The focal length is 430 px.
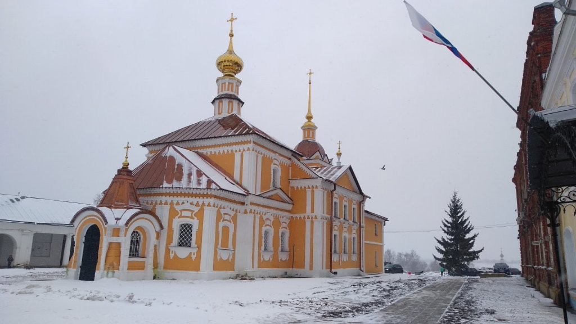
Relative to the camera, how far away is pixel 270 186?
26000 mm

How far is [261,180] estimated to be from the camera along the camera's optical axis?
2519 centimetres

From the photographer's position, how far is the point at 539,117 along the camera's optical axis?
6332 millimetres

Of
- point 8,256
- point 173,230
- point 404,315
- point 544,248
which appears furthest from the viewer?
point 8,256

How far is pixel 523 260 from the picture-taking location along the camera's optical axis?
109 ft

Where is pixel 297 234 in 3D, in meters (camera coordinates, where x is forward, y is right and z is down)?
(26.94, 0.58, 4.48)

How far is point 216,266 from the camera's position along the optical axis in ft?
68.8

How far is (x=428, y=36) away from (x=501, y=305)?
30.8 feet

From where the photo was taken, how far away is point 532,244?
70.6ft

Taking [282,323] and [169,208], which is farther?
[169,208]

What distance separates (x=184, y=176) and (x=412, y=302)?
12.4 meters

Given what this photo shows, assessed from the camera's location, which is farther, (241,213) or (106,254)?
(241,213)

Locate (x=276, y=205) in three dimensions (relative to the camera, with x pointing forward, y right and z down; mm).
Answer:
(25703, -682, 2544)

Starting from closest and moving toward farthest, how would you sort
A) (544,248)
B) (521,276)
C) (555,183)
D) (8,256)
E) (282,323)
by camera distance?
(555,183), (282,323), (544,248), (8,256), (521,276)

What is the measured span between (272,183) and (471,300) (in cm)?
1369

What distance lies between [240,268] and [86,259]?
7477 mm

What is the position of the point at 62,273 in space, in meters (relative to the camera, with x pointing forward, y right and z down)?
(23.17, -12.01, 5.92)

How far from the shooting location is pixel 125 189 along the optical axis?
19.6 metres

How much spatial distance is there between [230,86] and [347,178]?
10.5m

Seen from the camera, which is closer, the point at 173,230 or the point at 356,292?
the point at 356,292

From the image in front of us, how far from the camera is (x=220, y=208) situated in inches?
852

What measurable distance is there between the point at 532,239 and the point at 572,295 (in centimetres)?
1158

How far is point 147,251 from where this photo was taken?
1955 centimetres
